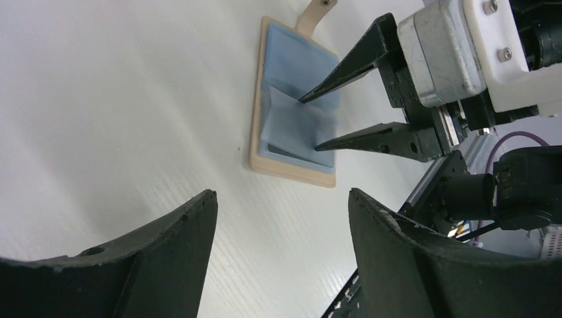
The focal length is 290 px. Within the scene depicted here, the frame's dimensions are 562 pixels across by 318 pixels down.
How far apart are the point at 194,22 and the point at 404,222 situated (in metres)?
0.23

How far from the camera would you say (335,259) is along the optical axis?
0.28 meters

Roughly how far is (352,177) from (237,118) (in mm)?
147

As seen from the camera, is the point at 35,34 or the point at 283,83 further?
the point at 283,83

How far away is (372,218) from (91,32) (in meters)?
0.21

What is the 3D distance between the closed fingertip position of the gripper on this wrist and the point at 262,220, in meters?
0.10

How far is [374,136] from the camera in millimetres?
218

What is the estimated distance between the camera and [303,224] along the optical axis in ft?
0.88

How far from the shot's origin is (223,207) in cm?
22.6

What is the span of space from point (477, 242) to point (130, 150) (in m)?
0.50

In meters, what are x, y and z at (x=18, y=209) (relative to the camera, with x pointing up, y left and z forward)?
(-0.027, 0.147, 0.157)

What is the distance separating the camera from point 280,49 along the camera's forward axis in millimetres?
287

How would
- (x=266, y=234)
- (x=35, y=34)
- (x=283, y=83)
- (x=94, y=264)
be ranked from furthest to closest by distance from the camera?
(x=283, y=83) > (x=266, y=234) > (x=35, y=34) > (x=94, y=264)

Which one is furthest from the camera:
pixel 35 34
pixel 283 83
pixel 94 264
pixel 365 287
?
pixel 283 83

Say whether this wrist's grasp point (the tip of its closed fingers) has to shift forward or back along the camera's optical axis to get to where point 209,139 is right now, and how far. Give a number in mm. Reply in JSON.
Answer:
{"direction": "forward", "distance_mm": 79}

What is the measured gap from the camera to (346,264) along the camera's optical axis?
0.958ft

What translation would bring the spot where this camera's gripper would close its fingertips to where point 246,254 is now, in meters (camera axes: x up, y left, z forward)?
(-0.057, 0.029, 0.081)

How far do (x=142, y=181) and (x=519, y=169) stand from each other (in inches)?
15.12

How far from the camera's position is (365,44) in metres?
0.19

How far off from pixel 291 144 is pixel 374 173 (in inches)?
5.14

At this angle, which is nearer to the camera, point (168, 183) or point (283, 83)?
point (168, 183)

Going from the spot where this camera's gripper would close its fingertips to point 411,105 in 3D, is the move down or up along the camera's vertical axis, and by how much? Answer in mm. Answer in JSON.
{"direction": "up", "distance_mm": 55}

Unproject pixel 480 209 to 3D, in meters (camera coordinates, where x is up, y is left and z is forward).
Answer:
(-0.062, -0.248, 0.360)

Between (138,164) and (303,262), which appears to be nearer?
(138,164)

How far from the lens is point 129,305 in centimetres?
6.4

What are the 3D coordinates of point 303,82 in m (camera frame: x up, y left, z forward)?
(0.079, -0.019, 0.293)

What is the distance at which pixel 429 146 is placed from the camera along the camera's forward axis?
17.7cm
